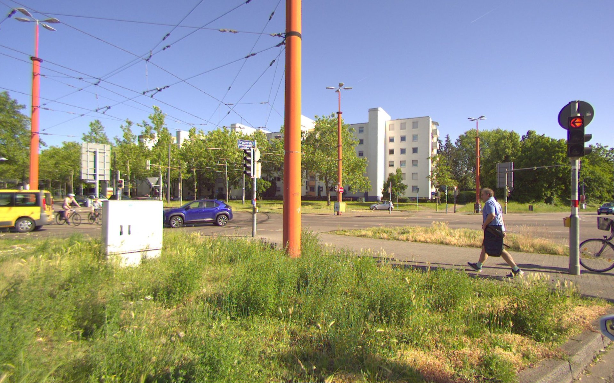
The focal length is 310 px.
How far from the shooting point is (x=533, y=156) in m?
57.2

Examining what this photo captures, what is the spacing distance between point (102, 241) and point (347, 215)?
2208cm

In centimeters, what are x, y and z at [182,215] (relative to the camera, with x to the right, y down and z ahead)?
(-725, 118, 1795)

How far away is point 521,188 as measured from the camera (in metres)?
58.1

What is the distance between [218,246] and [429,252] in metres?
5.60

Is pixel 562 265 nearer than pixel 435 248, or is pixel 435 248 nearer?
pixel 562 265

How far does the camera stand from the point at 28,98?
64.9 ft

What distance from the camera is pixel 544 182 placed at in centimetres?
6040

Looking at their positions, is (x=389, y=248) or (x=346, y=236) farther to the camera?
(x=346, y=236)

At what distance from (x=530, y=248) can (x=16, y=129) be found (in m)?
79.3

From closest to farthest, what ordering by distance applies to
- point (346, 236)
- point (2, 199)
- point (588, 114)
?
point (588, 114), point (346, 236), point (2, 199)

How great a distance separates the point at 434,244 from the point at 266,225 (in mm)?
10015

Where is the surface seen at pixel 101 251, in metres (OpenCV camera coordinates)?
(-4.29, 1.14, 6.51)

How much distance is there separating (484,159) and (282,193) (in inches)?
3231

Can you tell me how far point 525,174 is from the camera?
57133 millimetres

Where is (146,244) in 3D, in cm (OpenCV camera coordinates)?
(-367, 109, 710)

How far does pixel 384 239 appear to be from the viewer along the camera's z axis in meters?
11.4

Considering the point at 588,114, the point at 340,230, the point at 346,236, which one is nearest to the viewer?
the point at 588,114

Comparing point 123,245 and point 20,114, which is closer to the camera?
point 123,245

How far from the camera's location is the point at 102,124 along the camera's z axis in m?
56.2

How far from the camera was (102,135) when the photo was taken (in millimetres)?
55570

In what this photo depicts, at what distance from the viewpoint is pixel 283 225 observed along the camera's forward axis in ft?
24.8

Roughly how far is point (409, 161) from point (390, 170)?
4633 mm
